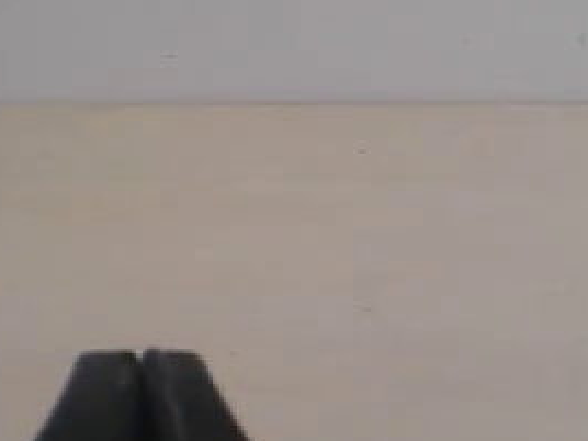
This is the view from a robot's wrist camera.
(1) Compare the spot at pixel 284,354 with the spot at pixel 387,178: which one is closer to the camera?
Solution: spot at pixel 284,354
(2) how far apart the spot at pixel 490,306 and the spot at pixel 281,86
I need it in cm.
Solution: 23.1
(3) Distance from the spot at pixel 387,178 to the spot at pixel 417,352 (cm)?
Solution: 15.6
(4) How far from the camera would you say the spot at pixel 306,352 is (cm)?
Solution: 47.2
(5) How far do you reckon the spot at pixel 126,18 is from the spot at pixel 306,352 (cm)?
Solution: 27.1
(6) checking depth order, the spot at pixel 281,86 or the spot at pixel 417,352 nearer the camera?
Solution: spot at pixel 417,352
(7) Please report the distance between the lens and the spot at pixel 126,18. I need it in cm.
Solution: 64.6
(8) distance camera the spot at pixel 490,306
I need it in cm.
Solution: 50.8
